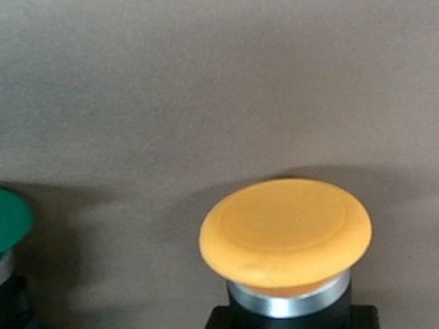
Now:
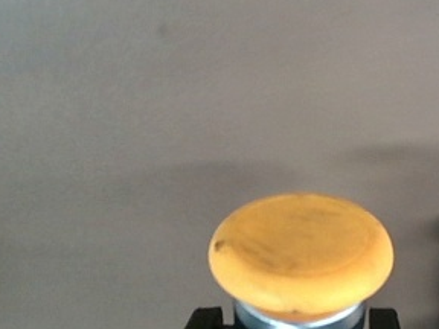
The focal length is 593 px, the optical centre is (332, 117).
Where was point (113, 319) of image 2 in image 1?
out of view
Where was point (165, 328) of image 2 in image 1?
out of view
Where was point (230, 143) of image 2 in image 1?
out of view
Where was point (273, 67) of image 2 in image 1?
out of view
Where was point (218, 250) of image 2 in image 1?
moved
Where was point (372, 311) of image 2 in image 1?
on the gripper
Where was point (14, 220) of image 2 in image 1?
out of view
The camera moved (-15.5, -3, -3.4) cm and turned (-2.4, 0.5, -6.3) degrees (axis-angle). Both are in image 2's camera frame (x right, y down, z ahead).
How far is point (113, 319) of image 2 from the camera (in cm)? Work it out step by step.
Same point in image 1: out of view, so can't triangulate
Estimated depth: about 20.3 cm
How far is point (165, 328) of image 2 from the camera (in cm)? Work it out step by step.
Same point in image 1: out of view, so can't triangulate
Estimated depth: about 20.4 cm
